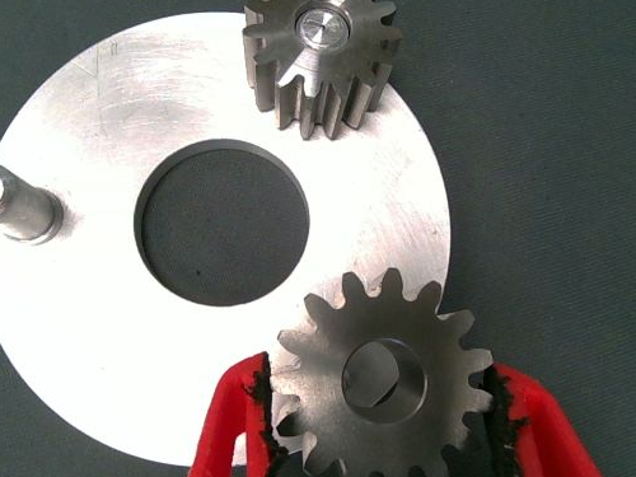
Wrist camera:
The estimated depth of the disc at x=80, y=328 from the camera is 13.4 centimetres.
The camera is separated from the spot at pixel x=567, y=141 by 16.5 centimetres.
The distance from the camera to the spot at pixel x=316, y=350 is 8.8 centimetres.
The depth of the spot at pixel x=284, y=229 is 15.0 centimetres.
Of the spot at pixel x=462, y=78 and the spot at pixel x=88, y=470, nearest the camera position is the spot at pixel x=88, y=470.
